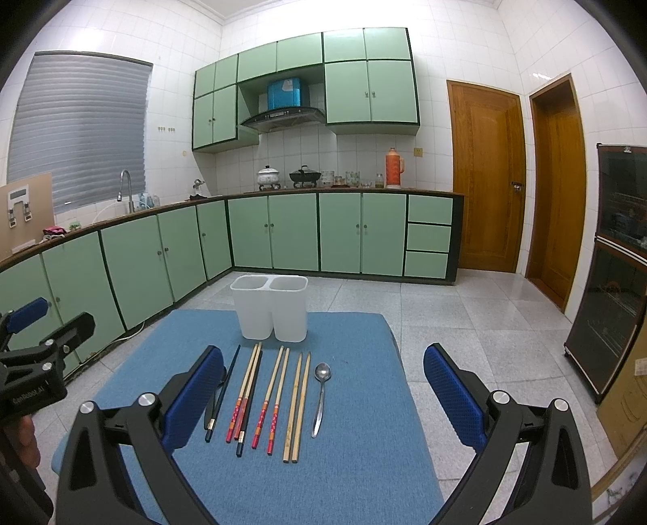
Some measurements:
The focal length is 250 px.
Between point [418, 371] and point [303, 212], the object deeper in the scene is point [303, 212].
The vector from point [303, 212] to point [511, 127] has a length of 8 feet.
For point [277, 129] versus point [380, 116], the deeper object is point [277, 129].
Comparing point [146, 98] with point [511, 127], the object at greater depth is point [511, 127].
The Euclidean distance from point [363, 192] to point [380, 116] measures 2 feet.
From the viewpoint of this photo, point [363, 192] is 6 feet away.
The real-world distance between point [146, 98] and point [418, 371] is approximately 10 feet.
